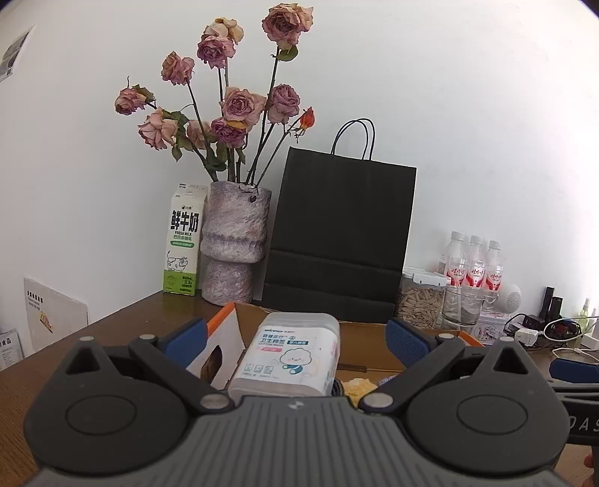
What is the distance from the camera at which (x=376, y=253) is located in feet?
1.641

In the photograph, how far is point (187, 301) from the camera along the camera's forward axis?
0.517 m

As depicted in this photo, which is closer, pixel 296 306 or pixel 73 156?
pixel 296 306

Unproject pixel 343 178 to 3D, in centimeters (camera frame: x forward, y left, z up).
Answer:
(50.5, -8.7, 13.5)

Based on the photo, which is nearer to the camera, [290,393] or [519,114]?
[290,393]

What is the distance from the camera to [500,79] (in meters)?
0.547

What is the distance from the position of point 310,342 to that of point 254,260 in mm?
355

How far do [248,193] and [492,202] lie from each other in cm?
59.4

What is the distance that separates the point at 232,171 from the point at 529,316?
0.844 meters

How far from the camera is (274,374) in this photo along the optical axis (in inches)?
6.37

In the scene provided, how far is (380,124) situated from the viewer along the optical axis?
0.586m

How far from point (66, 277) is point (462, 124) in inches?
48.74

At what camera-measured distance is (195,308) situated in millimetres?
491

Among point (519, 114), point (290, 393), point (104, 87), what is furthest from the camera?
point (104, 87)

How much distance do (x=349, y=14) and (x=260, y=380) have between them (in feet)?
2.791

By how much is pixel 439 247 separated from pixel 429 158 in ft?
0.696

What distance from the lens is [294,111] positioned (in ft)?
1.439

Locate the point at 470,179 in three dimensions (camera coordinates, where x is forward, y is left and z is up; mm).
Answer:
(583, -429, 177)

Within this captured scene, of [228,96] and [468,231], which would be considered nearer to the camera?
[228,96]

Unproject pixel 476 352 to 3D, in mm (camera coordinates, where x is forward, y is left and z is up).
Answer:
(81, -64, -37)

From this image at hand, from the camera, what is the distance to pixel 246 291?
1.811 feet

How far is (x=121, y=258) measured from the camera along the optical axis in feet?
2.125

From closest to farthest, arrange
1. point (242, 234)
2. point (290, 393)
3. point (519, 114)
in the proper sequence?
point (290, 393) → point (242, 234) → point (519, 114)
